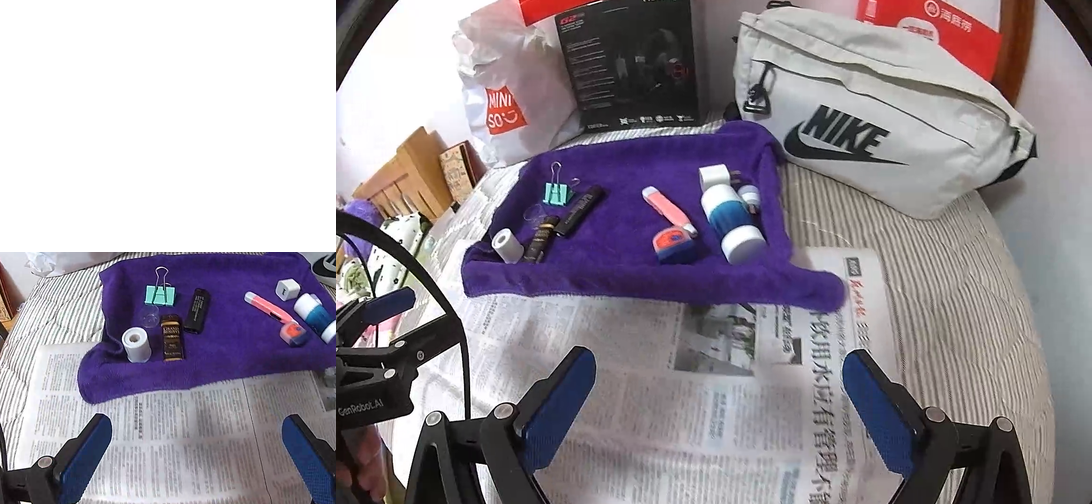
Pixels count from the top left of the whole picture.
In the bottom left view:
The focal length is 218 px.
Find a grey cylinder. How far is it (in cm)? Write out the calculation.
Position in the image: (136, 344)
Opposite edges: (124, 348), (148, 342)
Size in pixels = √((148 - 124)² + (348 - 342)²) = 25 px
True size ≈ 2.7 cm
Depth = focal length · true size / size in pixels = 218 · 2.7 / 25 = 23.5 cm
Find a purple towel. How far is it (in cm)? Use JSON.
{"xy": [228, 336], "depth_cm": 27.5}
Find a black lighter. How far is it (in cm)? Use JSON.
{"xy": [197, 310], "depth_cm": 28.2}
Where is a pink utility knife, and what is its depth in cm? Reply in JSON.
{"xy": [267, 309], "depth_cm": 29.5}
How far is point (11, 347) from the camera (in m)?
0.26
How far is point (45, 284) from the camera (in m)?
0.34
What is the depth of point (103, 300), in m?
0.26
